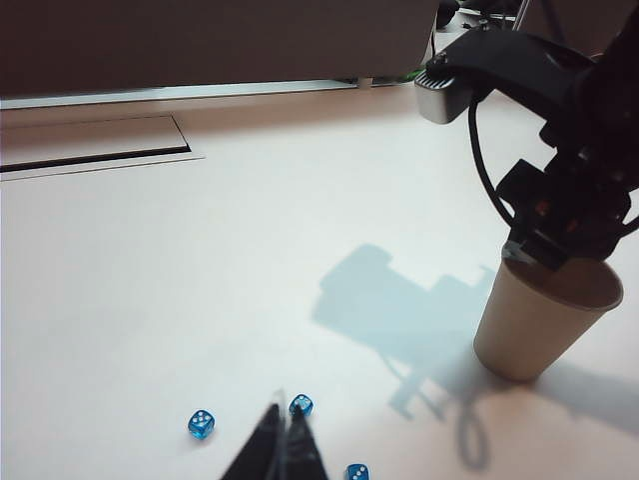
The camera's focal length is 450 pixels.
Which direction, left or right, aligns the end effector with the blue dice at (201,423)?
Left
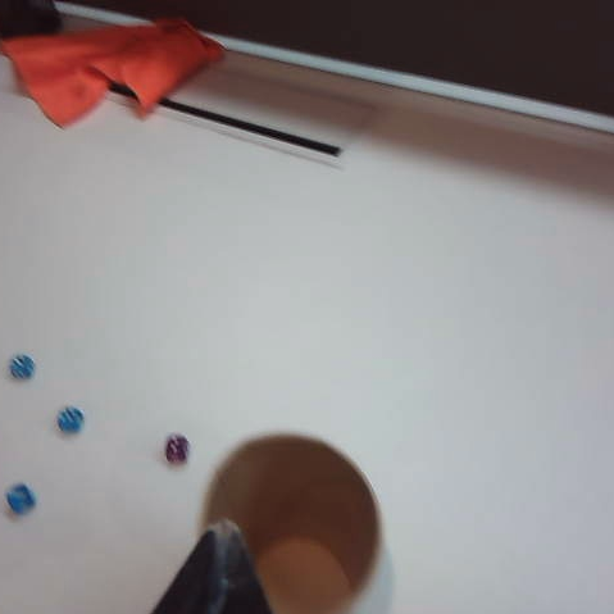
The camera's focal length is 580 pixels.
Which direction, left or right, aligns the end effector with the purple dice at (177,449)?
Left
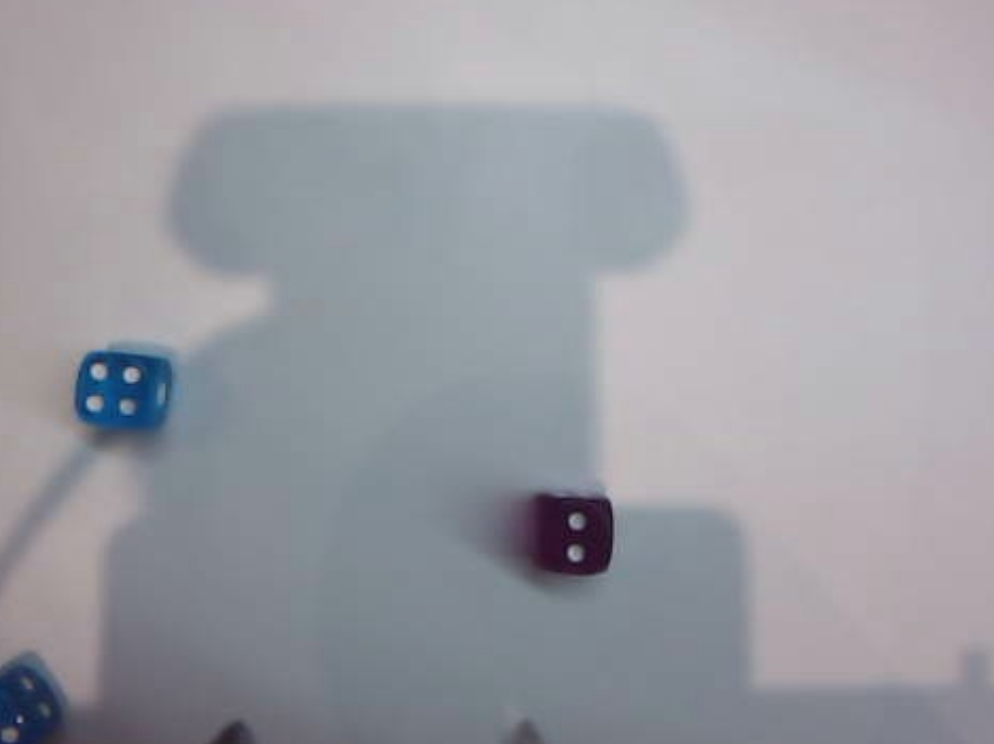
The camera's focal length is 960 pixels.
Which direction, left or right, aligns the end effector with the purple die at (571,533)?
Right
